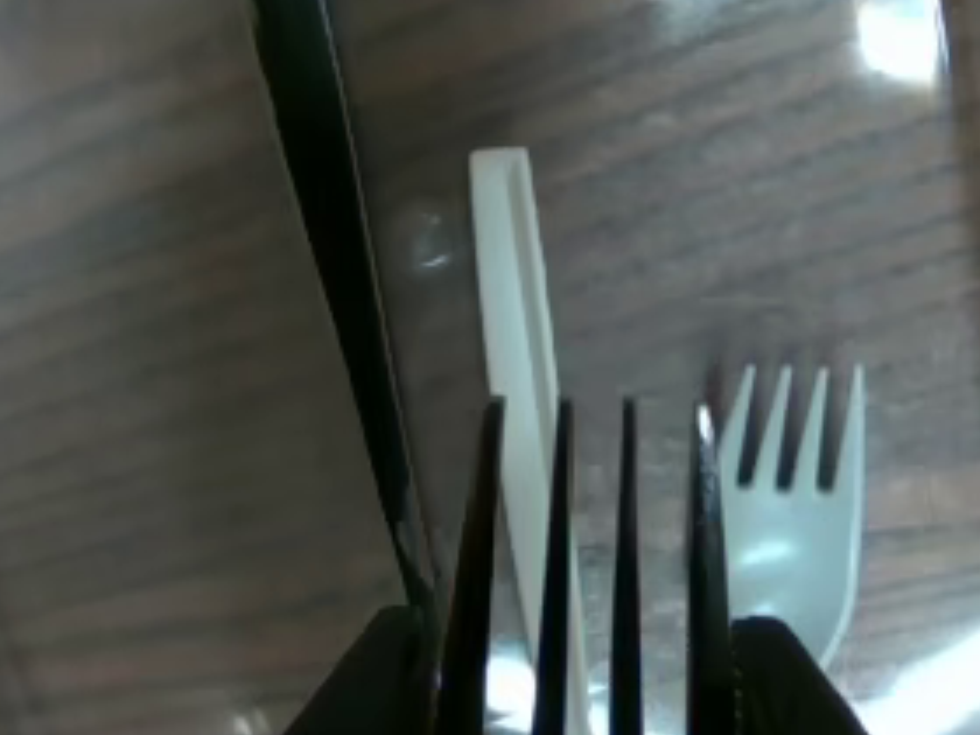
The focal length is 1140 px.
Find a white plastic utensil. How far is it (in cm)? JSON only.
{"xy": [792, 523], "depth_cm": 17.5}
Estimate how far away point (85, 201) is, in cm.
16.5
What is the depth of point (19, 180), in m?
0.164
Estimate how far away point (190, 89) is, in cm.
16.2
